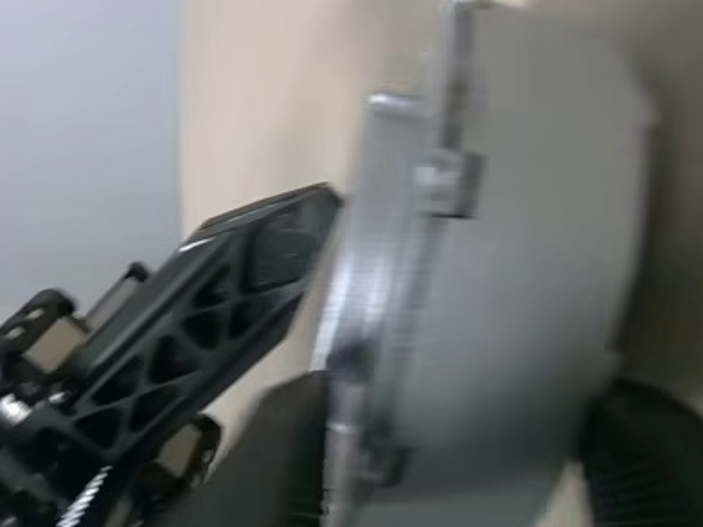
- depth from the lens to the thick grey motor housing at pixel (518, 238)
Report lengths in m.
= 0.076
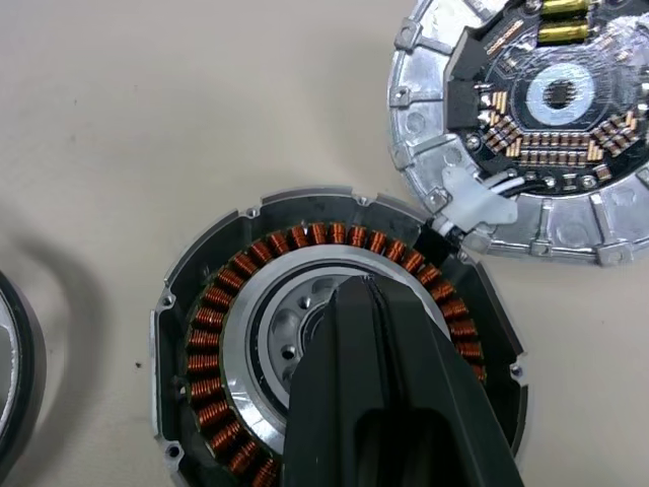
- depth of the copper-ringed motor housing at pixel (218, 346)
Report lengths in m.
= 0.093
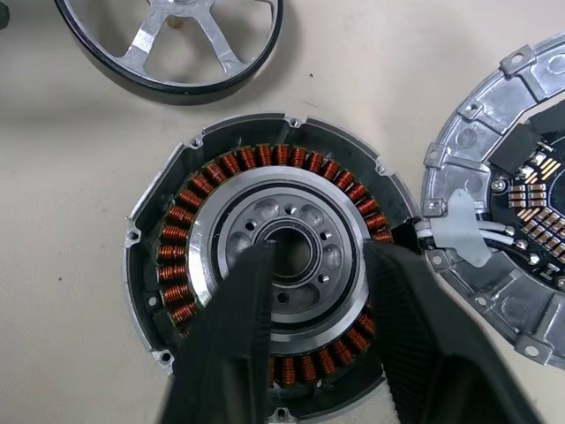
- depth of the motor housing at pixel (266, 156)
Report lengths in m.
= 0.118
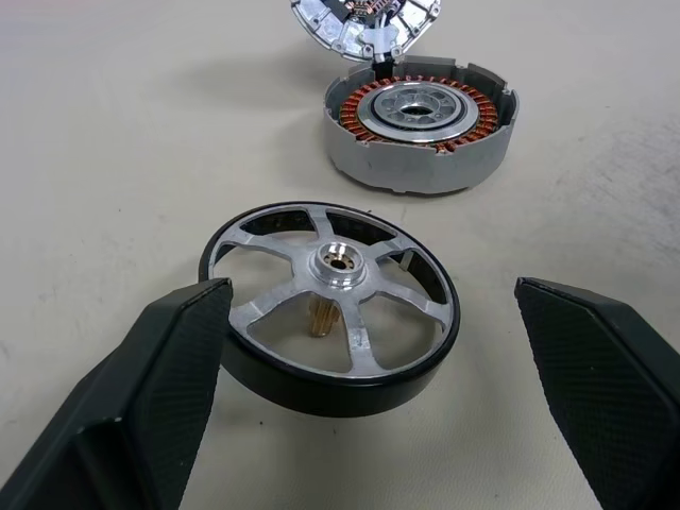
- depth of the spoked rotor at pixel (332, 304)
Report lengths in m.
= 0.119
